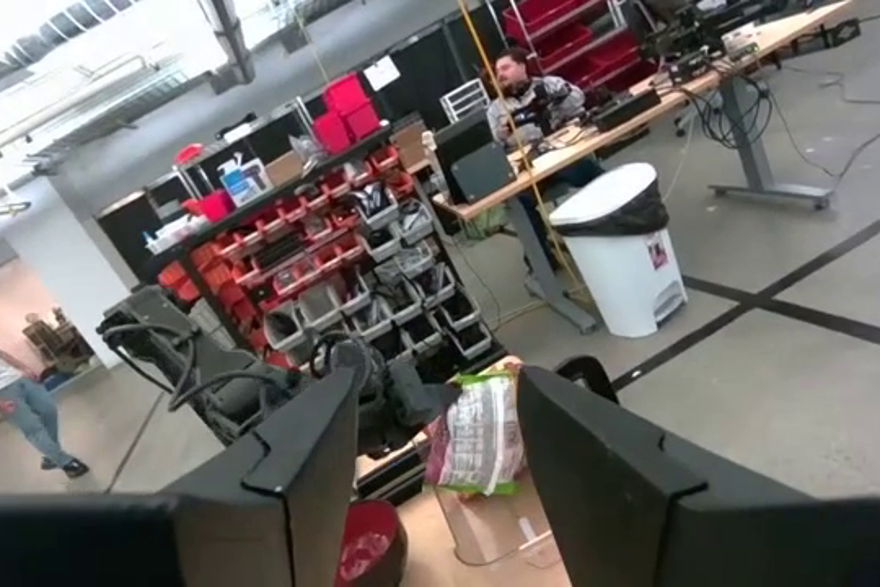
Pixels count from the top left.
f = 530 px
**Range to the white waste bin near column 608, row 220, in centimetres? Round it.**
roughly 192 cm

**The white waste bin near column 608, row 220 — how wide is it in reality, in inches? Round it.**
roughly 14 in

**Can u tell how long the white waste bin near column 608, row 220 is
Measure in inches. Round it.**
roughly 24 in

